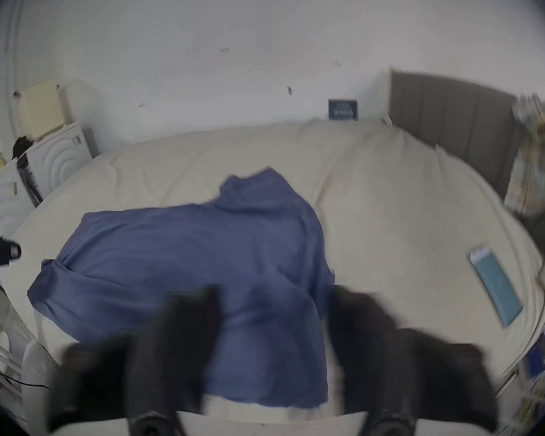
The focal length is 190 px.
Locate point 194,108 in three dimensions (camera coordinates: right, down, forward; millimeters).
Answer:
(-480, -665, 1004)

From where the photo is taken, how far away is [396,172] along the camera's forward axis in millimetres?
440

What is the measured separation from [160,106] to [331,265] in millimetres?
1334

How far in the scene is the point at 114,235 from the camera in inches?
11.72

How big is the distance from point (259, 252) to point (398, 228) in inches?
9.99

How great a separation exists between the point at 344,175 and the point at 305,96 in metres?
0.77

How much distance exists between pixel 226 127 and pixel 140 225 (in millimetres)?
950

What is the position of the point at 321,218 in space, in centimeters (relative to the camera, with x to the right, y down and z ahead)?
(9.1, 0.2, 35.2)

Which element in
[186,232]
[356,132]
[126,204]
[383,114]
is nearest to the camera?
[186,232]

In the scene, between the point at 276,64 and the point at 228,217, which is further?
the point at 276,64

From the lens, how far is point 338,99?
94.3 cm

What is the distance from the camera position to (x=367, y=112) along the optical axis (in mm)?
967

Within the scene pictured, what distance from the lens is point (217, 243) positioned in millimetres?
269

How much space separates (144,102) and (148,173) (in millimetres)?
821

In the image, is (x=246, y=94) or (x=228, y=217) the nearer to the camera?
(x=228, y=217)

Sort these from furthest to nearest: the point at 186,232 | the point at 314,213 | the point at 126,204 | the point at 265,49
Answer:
the point at 265,49, the point at 126,204, the point at 314,213, the point at 186,232

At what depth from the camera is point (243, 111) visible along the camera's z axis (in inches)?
40.15

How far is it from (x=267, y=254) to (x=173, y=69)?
1254 mm

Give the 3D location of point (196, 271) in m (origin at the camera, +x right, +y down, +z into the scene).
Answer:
(-0.098, 0.071, 0.236)

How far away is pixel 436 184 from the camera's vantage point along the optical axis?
37.7 centimetres

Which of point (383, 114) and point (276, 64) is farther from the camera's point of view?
point (383, 114)

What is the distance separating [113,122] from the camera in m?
1.03

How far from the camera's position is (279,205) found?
327 mm
